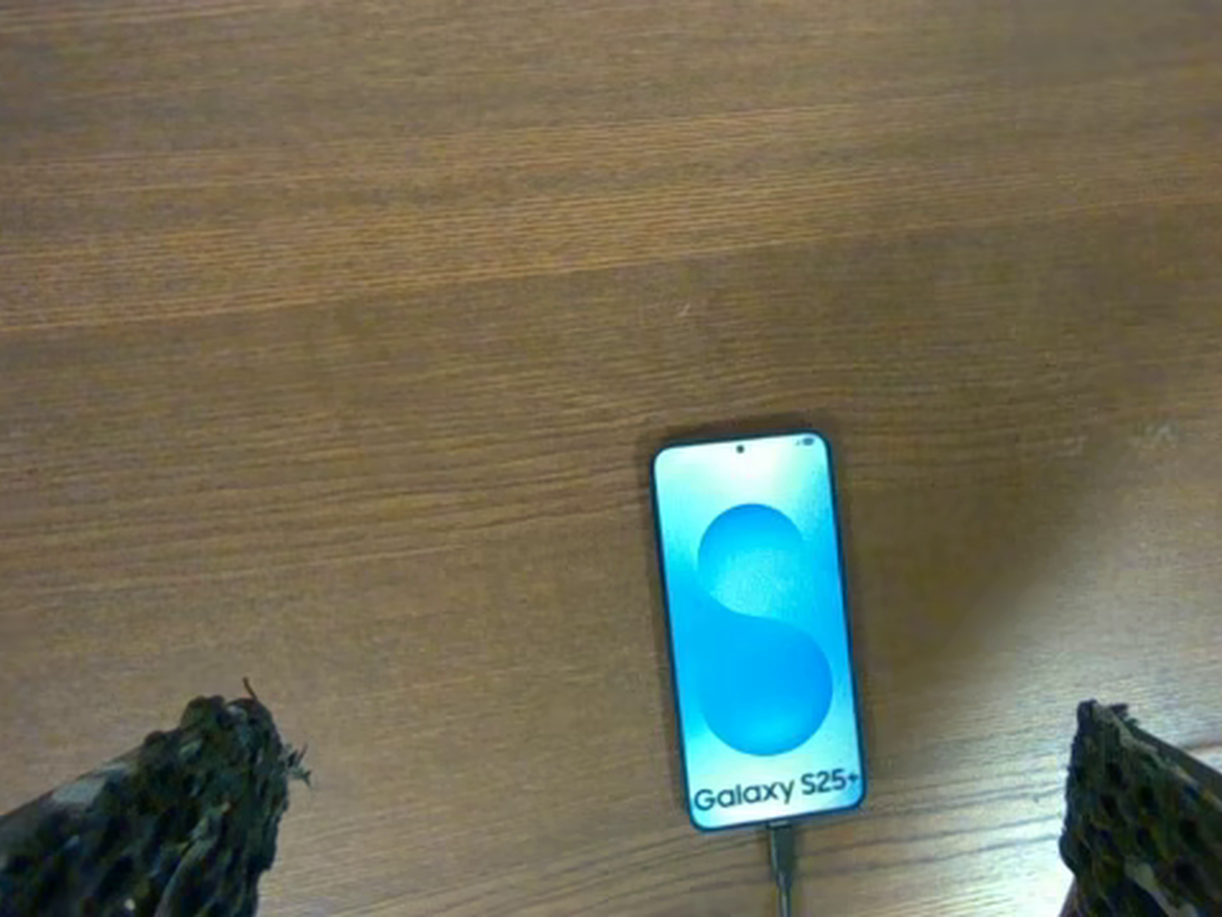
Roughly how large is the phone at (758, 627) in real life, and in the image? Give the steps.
Actual size ≈ 15.7 cm
Edges: (738, 440), (779, 819)
Size in the image = √((779 - 738)² + (819 - 440)²) = 381 px
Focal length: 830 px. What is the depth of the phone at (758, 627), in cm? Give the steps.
Distance from the camera = focal length × actual size / size in the image = 830 × 15.7 / 381 = 34.2 cm
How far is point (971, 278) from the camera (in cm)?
36.6
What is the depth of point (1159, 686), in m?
0.37
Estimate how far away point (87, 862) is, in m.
0.07
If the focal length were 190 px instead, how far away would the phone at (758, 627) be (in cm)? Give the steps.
Distance from the camera = focal length × actual size / size in the image = 190 × 15.7 / 381 = 7.8 cm
